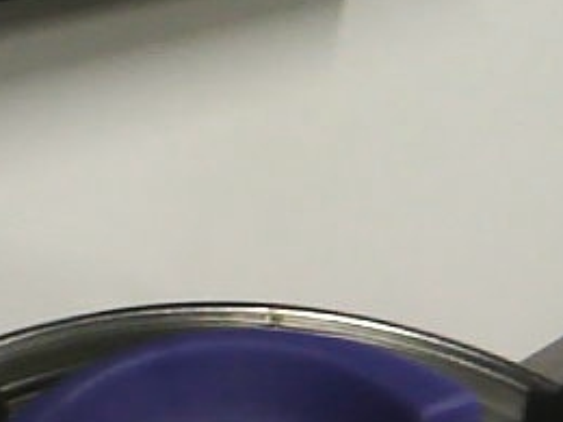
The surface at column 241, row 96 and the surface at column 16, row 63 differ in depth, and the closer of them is the surface at column 16, row 63.
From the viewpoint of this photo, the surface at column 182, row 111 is 44.7 cm away.
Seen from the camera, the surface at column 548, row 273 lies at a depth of 65.1 cm.
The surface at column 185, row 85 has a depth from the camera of 44.4 cm.
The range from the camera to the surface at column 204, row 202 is 46.7 cm.
